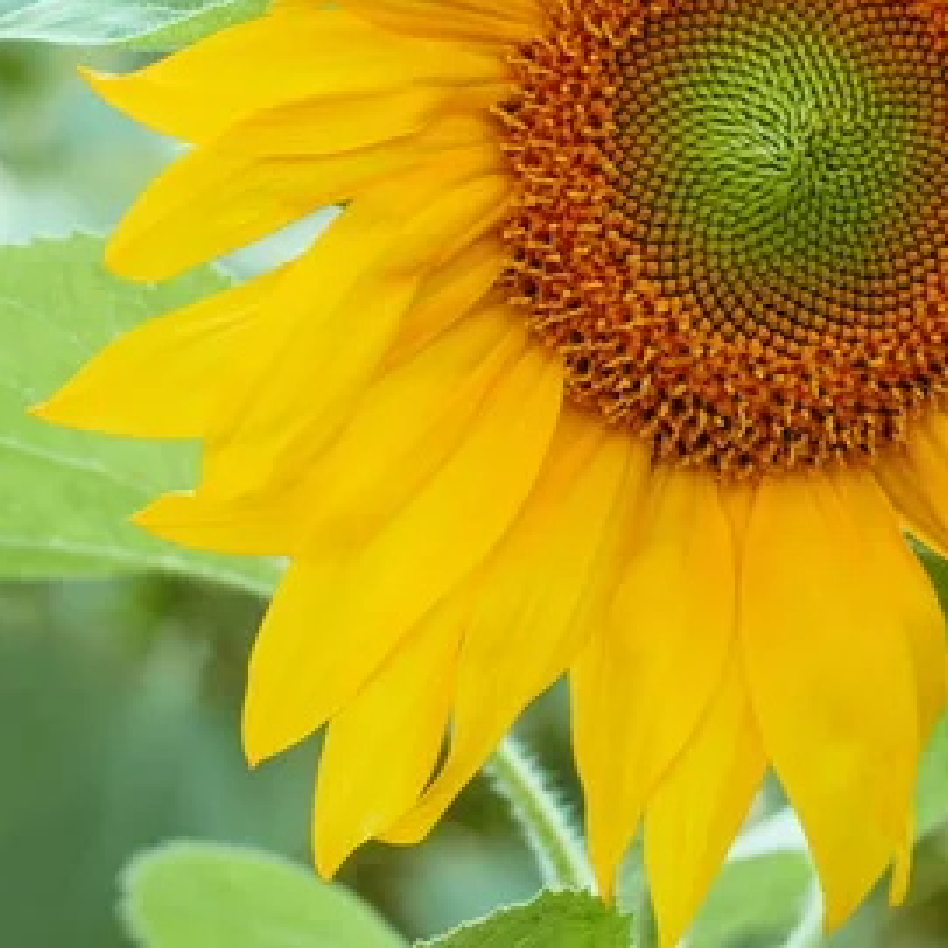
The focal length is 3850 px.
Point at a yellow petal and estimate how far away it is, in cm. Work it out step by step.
Position in the image: (834, 669)
Edges: (813, 474), (855, 907)
Size in the image = sqrt((855 - 813)^2 + (907 - 474)^2) = 435 px
Physical size: about 5.8 cm
Depth = focal length * physical size / size in the image = 3850 * 5.8 / 435 = 51.3 cm
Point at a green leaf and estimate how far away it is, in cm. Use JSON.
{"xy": [134, 5], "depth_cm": 49.0}
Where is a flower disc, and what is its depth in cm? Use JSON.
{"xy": [767, 180], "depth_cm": 54.8}
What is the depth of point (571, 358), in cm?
53.3
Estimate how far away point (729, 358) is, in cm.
54.2
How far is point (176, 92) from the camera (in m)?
0.476
